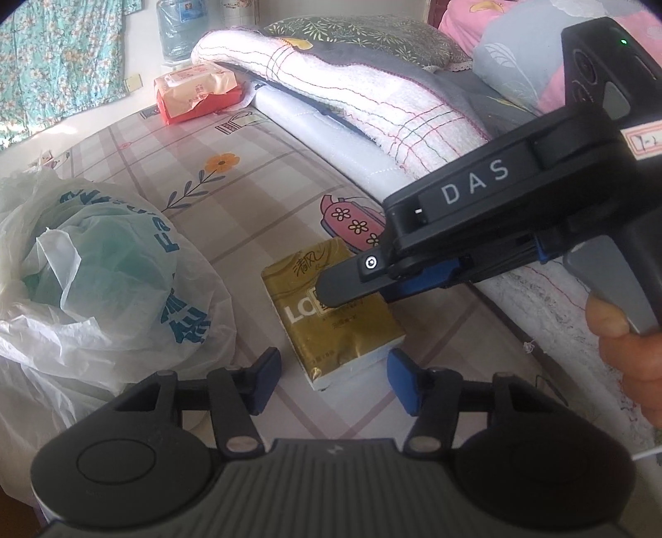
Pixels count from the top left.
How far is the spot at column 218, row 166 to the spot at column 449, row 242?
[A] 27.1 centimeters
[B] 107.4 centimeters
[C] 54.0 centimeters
[A] 27.1 centimeters
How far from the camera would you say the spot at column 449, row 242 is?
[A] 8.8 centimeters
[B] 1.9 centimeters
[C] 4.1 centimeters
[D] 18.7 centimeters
[A] 8.8 centimeters
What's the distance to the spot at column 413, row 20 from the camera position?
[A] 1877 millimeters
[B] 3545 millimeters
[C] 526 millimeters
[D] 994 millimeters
[C] 526 millimeters
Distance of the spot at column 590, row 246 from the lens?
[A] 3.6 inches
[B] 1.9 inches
[A] 3.6 inches
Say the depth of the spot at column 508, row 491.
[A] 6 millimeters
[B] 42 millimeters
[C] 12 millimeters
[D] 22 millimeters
[B] 42 millimeters
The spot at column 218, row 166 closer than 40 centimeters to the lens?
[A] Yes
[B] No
[A] Yes
